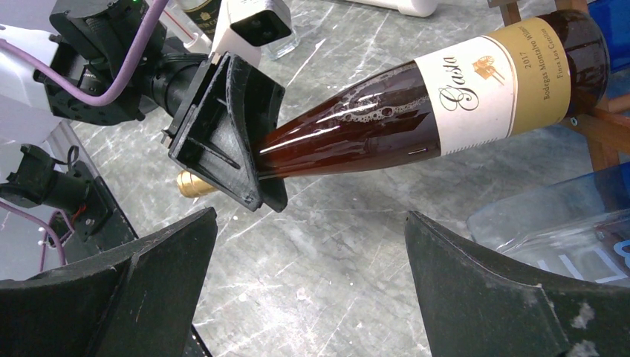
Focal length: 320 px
If you extend the line from the gold cap seen at (193, 186) through the amber bottle seen at (495, 87) beyond the amber bottle seen at (495, 87), does it keep heading right or left horizontally?
=> right
Should the camera swing right or left to carry the wine rack seen at (602, 126) away from the centre of the view?
=> left
The amber bottle seen at (495, 87) would end up on which side, left or right, if the picture were turned through 180°?
=> left
If only the left half of the picture were blacked out, would the wine rack seen at (602, 126) be mostly blacked out too?
=> no
If I poke the gold cap seen at (193, 186) on its right side, will it slide toward the centre of the photo?
=> no
